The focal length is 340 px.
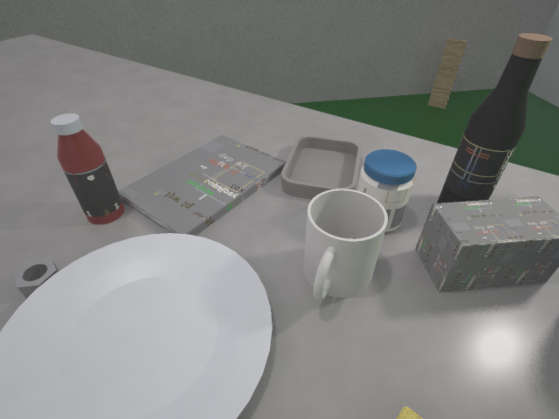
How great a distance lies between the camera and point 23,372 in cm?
30.8

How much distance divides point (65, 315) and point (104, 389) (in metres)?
0.098

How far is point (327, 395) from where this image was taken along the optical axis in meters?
0.305

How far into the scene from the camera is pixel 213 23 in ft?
7.127

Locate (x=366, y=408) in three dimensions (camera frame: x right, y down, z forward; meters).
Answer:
(0.075, 0.173, 0.297)

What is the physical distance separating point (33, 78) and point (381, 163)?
37.32 inches

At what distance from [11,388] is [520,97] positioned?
1.882 ft

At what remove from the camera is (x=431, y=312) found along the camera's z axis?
370 millimetres

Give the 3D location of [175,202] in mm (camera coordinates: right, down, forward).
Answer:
(-149, -11, 490)

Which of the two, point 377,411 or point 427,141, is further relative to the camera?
point 427,141

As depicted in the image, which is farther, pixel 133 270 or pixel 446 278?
pixel 133 270

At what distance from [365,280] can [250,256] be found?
0.143m

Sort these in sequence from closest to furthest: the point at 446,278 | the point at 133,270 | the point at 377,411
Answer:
the point at 377,411 → the point at 446,278 → the point at 133,270

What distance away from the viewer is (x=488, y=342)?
1.127ft

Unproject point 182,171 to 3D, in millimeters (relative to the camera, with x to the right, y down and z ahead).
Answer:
(-155, -61, 548)

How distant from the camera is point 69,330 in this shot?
0.348 metres

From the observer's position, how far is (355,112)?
8.196ft

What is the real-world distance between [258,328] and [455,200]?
31.9cm

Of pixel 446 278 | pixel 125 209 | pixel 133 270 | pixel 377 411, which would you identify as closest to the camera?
pixel 377 411

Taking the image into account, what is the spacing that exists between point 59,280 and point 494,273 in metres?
0.479

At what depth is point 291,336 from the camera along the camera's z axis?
0.348 meters

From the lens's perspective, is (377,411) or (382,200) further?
(382,200)

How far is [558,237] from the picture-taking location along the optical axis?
348 mm
